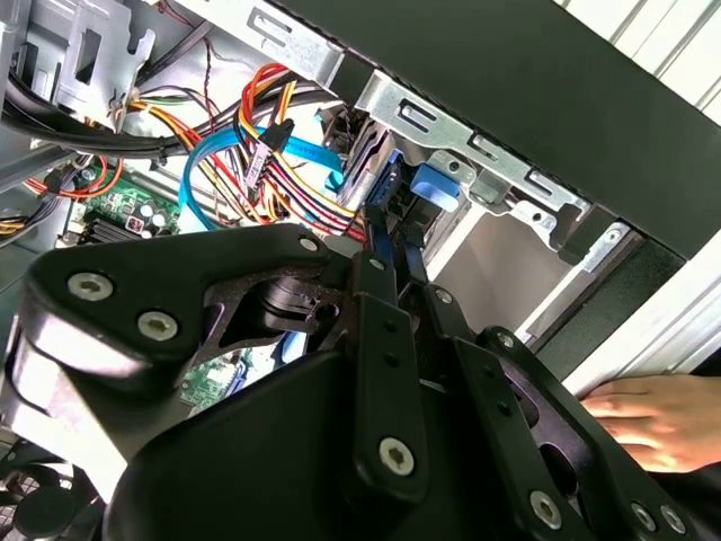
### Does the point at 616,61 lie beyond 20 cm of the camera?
No

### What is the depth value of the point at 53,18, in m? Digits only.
0.257

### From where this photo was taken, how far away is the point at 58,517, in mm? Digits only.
316

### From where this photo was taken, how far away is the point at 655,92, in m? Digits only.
0.125

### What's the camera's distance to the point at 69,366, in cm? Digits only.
6.7

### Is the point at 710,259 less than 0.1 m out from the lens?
No

